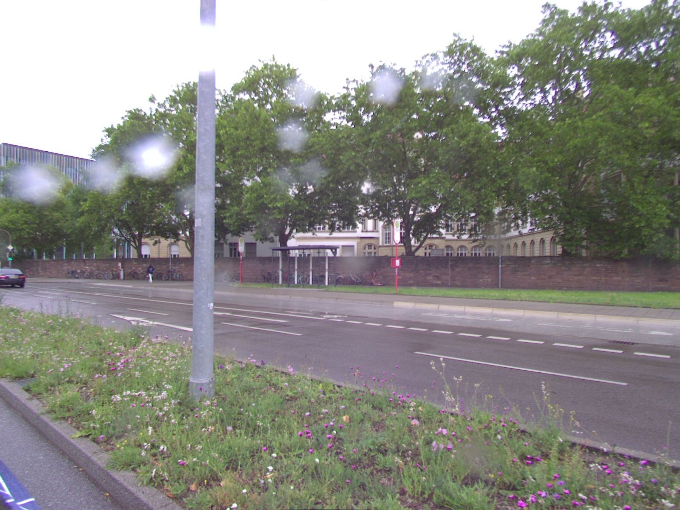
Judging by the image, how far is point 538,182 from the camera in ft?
83.1

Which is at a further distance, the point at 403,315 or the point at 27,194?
the point at 27,194

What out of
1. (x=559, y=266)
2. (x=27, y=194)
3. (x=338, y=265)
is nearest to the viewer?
(x=559, y=266)

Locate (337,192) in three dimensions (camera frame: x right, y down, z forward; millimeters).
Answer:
(-214, -4738, 33033)

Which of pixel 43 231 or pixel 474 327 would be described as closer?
pixel 474 327

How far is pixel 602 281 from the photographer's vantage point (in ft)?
97.6

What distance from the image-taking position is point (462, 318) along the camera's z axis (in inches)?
539

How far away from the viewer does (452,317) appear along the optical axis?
1427 cm

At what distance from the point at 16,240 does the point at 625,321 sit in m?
63.6

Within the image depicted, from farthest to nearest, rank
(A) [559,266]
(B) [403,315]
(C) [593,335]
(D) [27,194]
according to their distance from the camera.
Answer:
(D) [27,194], (A) [559,266], (B) [403,315], (C) [593,335]

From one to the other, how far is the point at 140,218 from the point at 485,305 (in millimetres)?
32274

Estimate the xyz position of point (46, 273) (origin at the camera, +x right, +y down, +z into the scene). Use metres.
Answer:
(-37.53, 2.32, 53.02)

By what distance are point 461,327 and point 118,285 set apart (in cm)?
3446

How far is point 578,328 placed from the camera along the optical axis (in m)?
11.2

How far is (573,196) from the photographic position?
102 feet

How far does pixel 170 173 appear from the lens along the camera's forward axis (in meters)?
32.5

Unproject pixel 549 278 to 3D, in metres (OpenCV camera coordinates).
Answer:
(14.75, 1.63, 30.36)

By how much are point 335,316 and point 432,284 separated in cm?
1919

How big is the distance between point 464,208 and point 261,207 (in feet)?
43.7

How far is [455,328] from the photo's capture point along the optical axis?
11.4 m

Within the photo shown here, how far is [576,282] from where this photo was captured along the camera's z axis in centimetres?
3003

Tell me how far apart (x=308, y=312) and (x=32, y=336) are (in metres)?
9.54

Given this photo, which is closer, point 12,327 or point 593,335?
point 12,327
